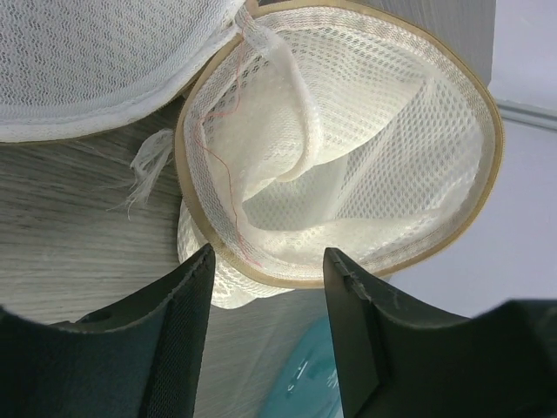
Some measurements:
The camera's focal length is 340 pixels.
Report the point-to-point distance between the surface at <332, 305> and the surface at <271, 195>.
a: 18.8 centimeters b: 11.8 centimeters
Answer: b
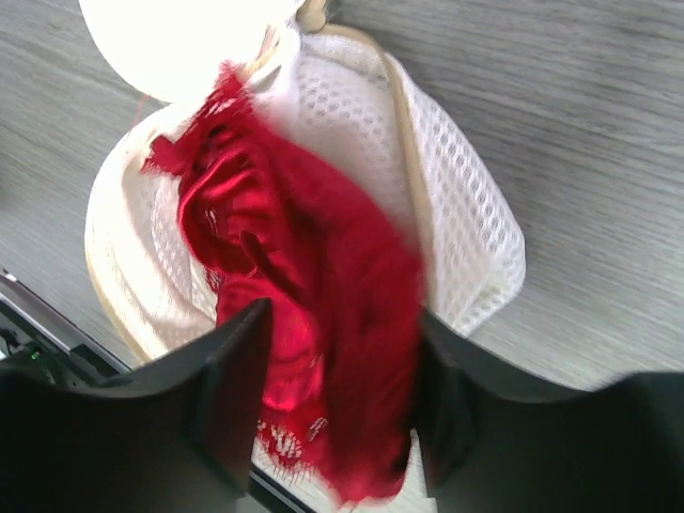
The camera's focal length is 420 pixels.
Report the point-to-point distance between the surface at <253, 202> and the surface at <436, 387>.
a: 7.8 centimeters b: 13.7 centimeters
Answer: a
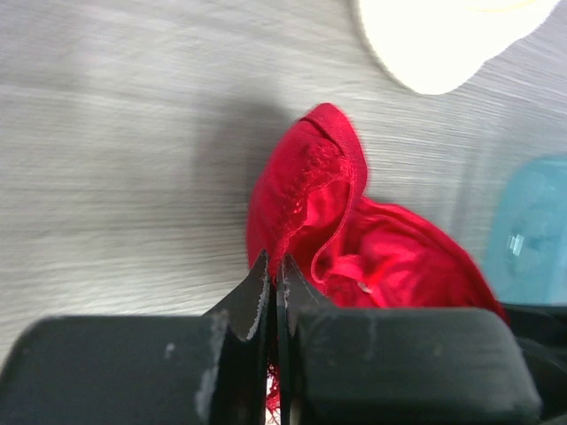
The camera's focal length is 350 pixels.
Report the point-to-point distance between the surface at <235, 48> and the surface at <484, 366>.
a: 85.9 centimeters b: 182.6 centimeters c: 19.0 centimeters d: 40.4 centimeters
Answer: c
